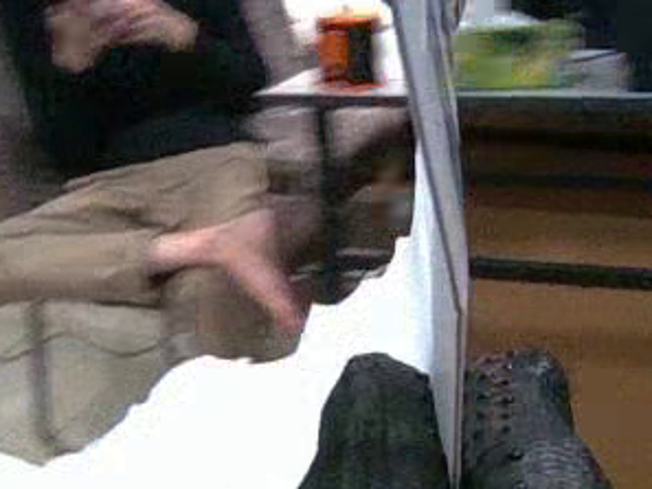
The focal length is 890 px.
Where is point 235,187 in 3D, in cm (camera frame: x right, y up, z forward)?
(-13.0, 8.0, 131.7)

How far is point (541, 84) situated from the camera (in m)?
0.96

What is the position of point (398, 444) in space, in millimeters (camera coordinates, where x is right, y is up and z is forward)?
(6, -16, 70)

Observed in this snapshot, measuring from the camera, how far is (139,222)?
133.9cm

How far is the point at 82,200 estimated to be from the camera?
1326 millimetres

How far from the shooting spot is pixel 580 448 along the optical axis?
7.5 centimetres

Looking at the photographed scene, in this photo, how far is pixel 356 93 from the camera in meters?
1.00

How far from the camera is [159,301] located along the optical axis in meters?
1.18

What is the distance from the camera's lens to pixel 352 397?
0.258 feet

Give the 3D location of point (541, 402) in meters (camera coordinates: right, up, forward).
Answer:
(0.019, -0.014, 0.079)

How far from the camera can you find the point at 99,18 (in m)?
1.28

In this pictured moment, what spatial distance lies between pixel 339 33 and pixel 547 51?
0.743 feet

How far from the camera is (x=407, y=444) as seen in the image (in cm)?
7.0
